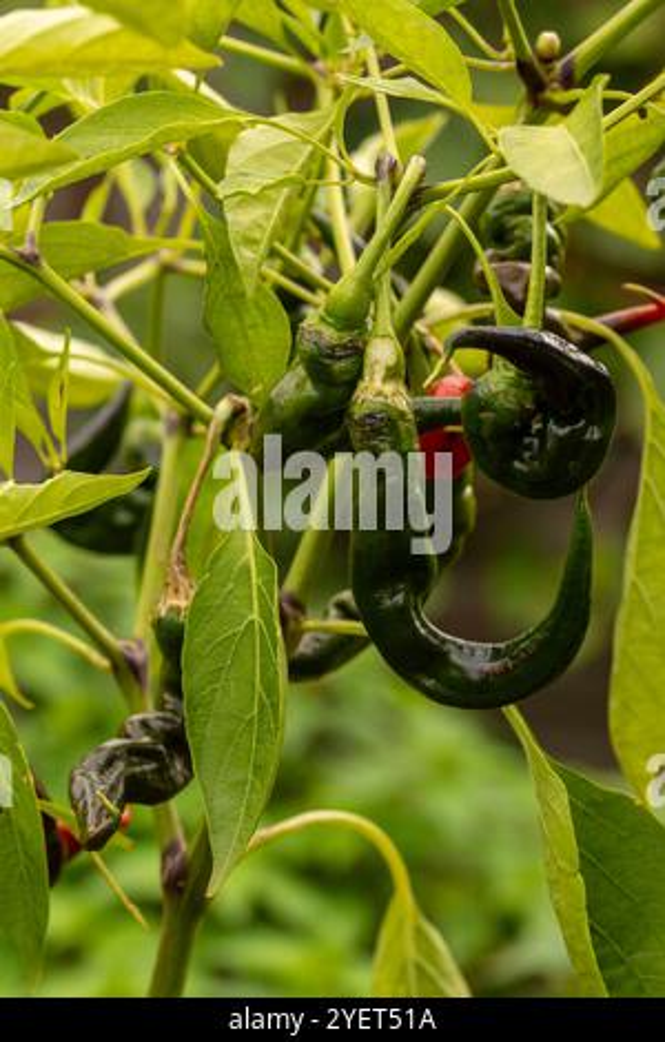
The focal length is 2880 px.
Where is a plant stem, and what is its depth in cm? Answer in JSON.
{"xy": [160, 526], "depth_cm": 71.9}
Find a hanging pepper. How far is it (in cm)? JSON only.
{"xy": [415, 575], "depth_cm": 60.6}
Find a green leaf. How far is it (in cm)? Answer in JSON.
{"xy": [233, 695], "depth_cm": 59.7}
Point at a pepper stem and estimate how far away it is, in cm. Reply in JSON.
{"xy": [362, 276], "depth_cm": 59.5}
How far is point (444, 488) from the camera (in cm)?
65.0
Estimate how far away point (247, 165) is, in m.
0.592
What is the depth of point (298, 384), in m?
0.607
